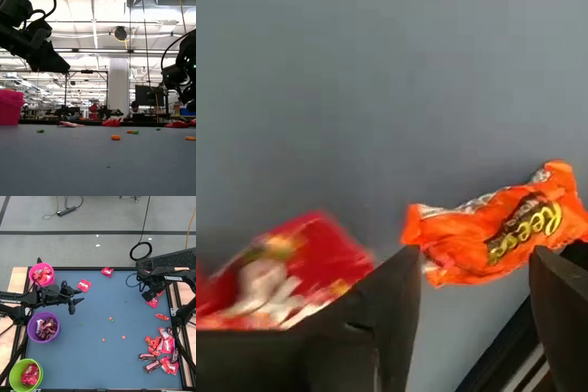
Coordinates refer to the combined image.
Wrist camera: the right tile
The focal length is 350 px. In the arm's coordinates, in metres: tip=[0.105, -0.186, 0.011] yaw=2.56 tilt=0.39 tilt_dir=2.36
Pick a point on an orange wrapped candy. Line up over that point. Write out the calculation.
Orange wrapped candy: pixel (500, 235)
Where the gripper would land: (478, 256)
Offset right in the image ≈ 0.009 m
Offset up in the image ≈ 0.005 m
Image right, in the arm's axes = (cos(yaw), sin(yaw)) = (cos(2.56), sin(2.56)) = (-0.836, 0.549)
Image up, in the arm's axes = (-sin(yaw), cos(yaw)) = (-0.549, -0.836)
Move = offset right × image right + offset up × image up = 0.009 × (-0.836, 0.549) + 0.005 × (-0.549, -0.836) = (-0.010, 0.001) m
New position = tip + move = (0.105, -0.186) + (-0.010, 0.001) = (0.095, -0.185) m
Length of the move = √((-0.010)² + 0.001²) = 0.010 m
Lined up before moving (within 0.02 m)? 0.010 < 0.02, so yes
